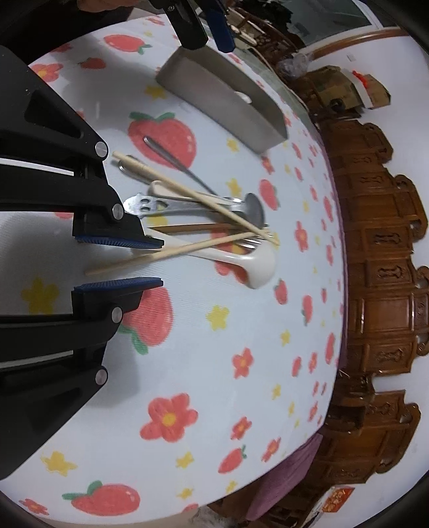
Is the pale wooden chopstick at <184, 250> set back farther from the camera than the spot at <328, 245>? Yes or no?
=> No.
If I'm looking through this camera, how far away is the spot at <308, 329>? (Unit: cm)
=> ~30.8 cm.
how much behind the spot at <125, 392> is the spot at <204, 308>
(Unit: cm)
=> ~5.7 cm.
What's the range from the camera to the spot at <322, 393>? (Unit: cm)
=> ~35.6 cm.
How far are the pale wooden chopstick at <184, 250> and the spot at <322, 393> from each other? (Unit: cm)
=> ~48.1 cm.
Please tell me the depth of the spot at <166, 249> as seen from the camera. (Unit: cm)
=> ~15.9 cm.
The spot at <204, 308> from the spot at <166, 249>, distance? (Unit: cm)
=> ~6.2 cm.
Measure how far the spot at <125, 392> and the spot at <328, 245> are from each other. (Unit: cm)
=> ~49.6 cm.
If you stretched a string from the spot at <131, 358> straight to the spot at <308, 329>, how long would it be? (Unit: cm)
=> ~29.6 cm.
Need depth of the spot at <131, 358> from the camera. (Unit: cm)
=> ~12.9 cm.
